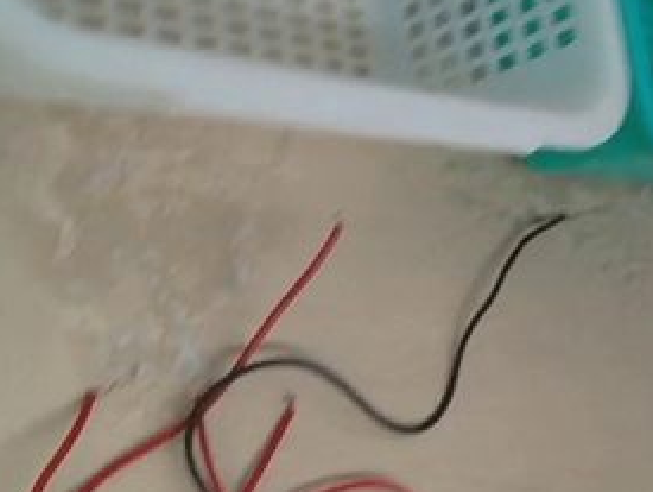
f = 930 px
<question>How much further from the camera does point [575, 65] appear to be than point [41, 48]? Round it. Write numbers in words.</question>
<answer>Fifteen centimetres.</answer>
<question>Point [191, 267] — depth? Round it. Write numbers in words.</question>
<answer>Thirty-five centimetres.</answer>
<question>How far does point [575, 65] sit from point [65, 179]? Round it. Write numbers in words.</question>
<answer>Twenty centimetres.</answer>
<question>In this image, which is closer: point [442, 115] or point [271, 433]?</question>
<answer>Point [442, 115].</answer>
